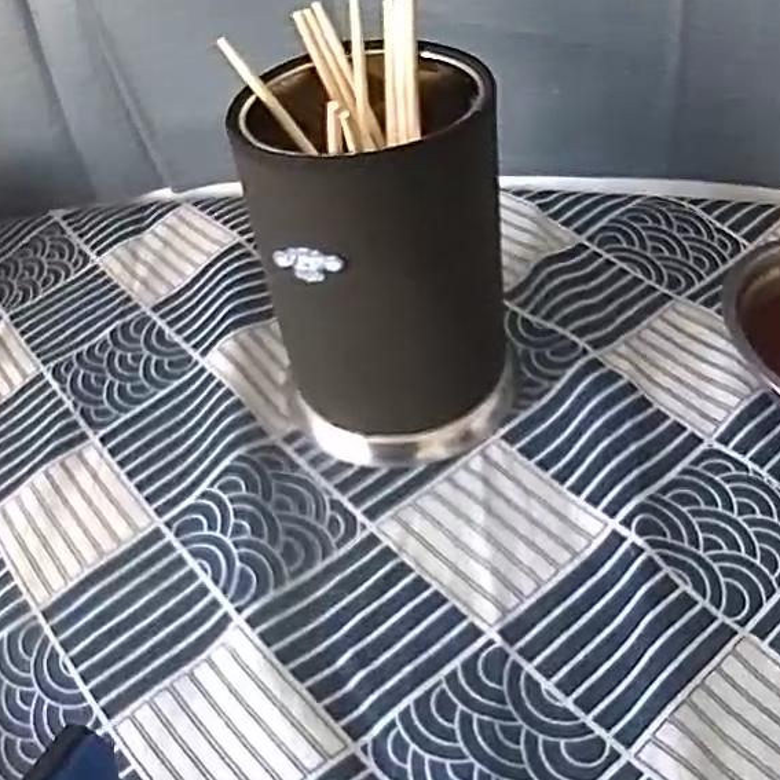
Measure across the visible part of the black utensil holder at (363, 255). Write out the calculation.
True span ≈ 9.8 cm
Opposite edges: (270, 292), (498, 233)
Span in pixels = √((498 − 270)² + (292 − 233)²) = 236 px
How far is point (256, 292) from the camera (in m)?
0.479
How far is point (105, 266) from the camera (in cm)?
51.8
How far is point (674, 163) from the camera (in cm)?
50.0
